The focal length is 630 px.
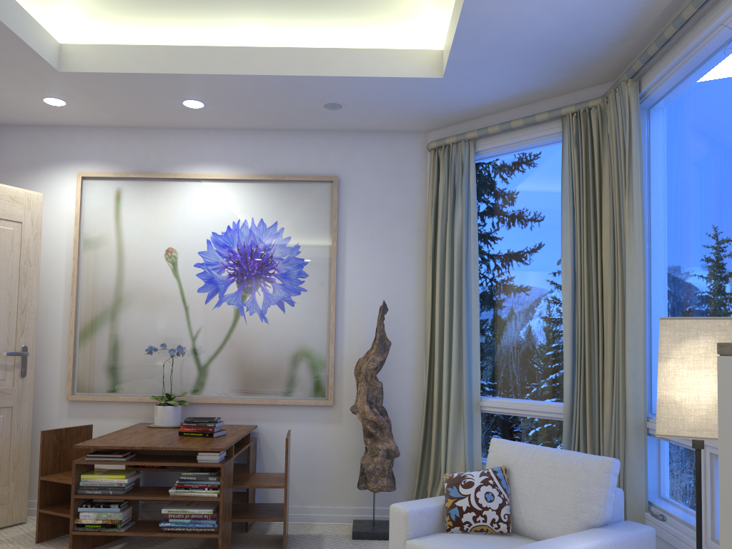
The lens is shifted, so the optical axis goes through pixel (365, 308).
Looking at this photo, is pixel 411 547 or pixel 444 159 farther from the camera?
pixel 444 159

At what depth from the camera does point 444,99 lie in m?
3.56

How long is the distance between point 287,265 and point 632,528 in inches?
98.9

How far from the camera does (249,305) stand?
13.2 ft

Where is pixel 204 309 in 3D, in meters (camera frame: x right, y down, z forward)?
(-1.03, 0.01, 4.03)

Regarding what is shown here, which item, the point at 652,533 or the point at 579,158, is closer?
the point at 652,533

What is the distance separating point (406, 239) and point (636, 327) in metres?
1.63

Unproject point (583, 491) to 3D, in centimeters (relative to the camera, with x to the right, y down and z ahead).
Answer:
(82, 69, 239)

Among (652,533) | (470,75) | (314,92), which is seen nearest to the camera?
(652,533)

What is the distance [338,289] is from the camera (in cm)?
405

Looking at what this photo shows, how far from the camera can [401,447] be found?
398 centimetres

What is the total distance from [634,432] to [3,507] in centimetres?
349

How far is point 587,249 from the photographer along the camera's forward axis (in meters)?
3.28

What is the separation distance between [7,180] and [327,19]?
2.37 metres

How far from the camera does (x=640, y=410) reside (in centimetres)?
283

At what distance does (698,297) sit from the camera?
8.33 ft

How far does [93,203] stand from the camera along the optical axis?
4.08 meters

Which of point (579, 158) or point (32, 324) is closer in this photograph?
point (579, 158)

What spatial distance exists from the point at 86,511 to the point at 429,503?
1.69 meters

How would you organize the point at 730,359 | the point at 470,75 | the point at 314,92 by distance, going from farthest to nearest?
the point at 314,92 → the point at 470,75 → the point at 730,359

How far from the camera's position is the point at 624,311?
3.01 m

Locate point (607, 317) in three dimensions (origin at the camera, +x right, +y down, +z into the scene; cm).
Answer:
(118, 4, 310)

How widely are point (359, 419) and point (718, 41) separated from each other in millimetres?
2718
